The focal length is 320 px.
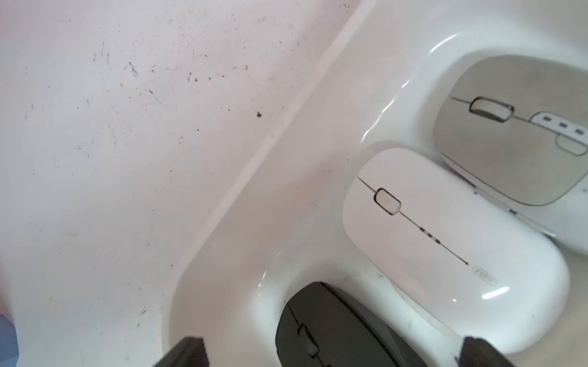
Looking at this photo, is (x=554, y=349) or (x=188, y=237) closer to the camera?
(x=554, y=349)

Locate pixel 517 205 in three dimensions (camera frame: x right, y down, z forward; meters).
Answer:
(0.092, 0.008, 0.120)

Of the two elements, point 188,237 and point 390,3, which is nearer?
point 390,3

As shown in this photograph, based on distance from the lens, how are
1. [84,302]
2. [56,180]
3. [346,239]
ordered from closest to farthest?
[346,239], [84,302], [56,180]

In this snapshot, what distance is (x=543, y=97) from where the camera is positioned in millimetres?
117

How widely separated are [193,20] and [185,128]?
8.0 cm

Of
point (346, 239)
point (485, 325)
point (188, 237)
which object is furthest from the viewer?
point (188, 237)

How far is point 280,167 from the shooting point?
0.549ft

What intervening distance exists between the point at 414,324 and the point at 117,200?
0.246 meters

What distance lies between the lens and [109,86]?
0.973 feet

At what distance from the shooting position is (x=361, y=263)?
0.605 ft

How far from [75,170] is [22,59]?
0.145 metres

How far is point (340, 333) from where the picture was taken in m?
0.164

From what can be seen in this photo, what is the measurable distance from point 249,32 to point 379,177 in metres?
0.143

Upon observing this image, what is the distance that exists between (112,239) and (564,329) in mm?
312

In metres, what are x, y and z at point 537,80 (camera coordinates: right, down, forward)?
(0.102, -0.040, 0.120)

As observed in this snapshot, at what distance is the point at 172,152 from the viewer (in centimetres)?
25.8

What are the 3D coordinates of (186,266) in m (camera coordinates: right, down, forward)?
(-0.052, 0.038, 0.166)

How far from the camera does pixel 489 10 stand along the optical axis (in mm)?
148

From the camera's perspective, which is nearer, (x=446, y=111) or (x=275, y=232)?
(x=446, y=111)

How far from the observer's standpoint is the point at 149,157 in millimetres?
269

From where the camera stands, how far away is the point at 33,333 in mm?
323

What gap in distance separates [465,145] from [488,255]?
46 millimetres
